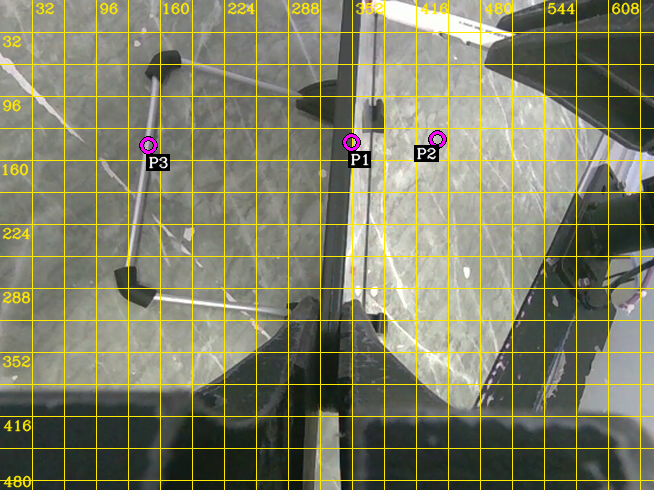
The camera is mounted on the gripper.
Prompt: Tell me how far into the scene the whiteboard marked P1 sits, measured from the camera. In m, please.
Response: 0.136 m

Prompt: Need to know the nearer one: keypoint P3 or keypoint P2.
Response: keypoint P3

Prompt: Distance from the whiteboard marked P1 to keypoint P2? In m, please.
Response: 0.334 m

